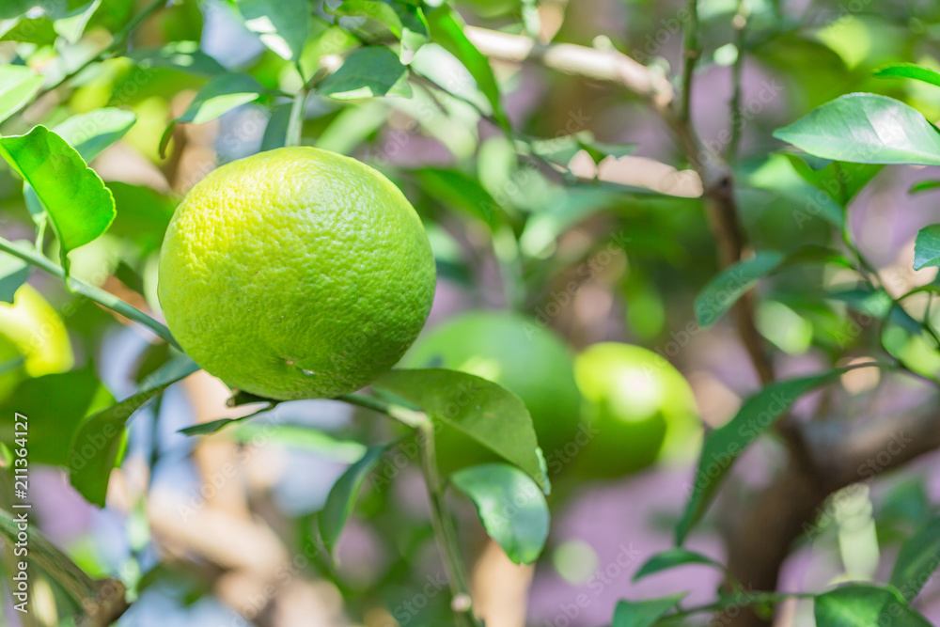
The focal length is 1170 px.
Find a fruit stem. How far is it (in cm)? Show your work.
Pixel: (387, 409)
Opposite edges: (336, 397), (429, 422)
Apparent size = sqrt((429 - 336)^2 + (422 - 397)^2) = 96 px
Actual size: about 2.7 cm
Distance from the camera = focal length * actual size / apparent size = 1170 * 2.7 / 96 = 32.9 cm
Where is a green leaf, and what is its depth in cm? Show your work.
Pixel: (740, 440)
Opposite edges: (676, 543), (843, 368)
Apparent size = sqrt((843 - 676)^2 + (543 - 368)^2) = 242 px
Actual size: about 7.0 cm
Distance from the camera = focal length * actual size / apparent size = 1170 * 7.0 / 242 = 33.8 cm
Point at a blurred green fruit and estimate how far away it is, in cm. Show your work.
Pixel: (509, 369)
Opposite edges: (425, 334), (579, 418)
Apparent size = sqrt((579 - 425)^2 + (418 - 334)^2) = 175 px
Actual size: about 5.7 cm
Distance from the camera = focal length * actual size / apparent size = 1170 * 5.7 / 175 = 38.1 cm
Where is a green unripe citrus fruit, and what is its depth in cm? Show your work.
Pixel: (295, 274)
Opposite edges: (160, 271), (434, 276)
Apparent size = sqrt((434 - 160)^2 + (276 - 271)^2) = 274 px
Actual size: about 6.5 cm
Distance from the camera = focal length * actual size / apparent size = 1170 * 6.5 / 274 = 27.8 cm
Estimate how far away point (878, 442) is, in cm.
40.4
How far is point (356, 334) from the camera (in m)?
0.279
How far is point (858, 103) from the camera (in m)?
0.289
